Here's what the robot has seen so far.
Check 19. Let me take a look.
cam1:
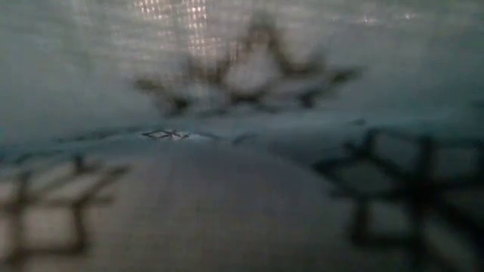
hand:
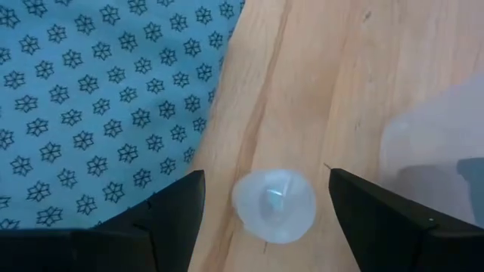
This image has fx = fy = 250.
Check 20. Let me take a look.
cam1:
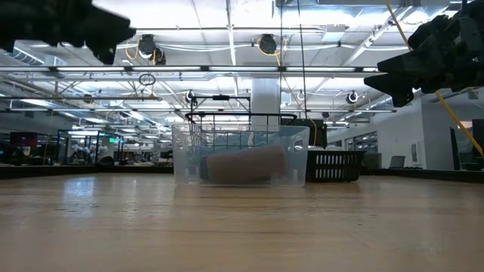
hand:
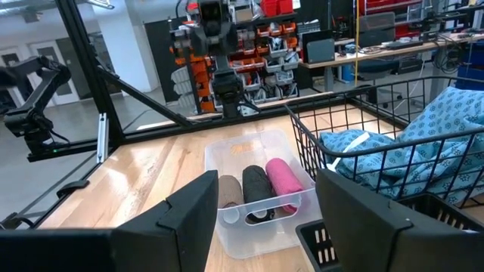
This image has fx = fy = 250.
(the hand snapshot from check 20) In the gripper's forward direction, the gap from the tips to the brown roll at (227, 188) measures 207 mm.
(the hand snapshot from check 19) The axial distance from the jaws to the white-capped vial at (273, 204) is 44 mm.
